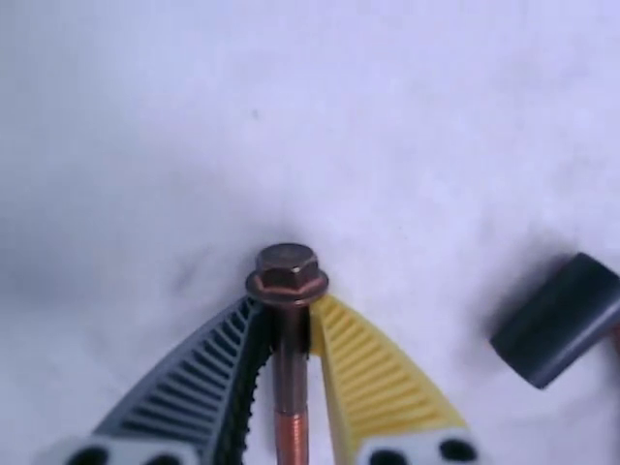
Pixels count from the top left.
The bolt at pixel x=288, y=273 has a depth from the camera of 10 centimetres.
The surface at x=130, y=349 has a depth from the camera of 12 centimetres.
The surface at x=398, y=64 has a depth from the camera of 9 centimetres.
The surface at x=25, y=285 has a depth from the camera of 11 centimetres.
The surface at x=58, y=380 has a depth from the camera of 12 centimetres.
The surface at x=405, y=49 has a depth from the camera of 9 centimetres.
The vector from the surface at x=398, y=64 to the bolt at pixel x=288, y=273 has a length of 5 centimetres.
The distance from the surface at x=130, y=349 to the surface at x=25, y=285 is 3 centimetres.
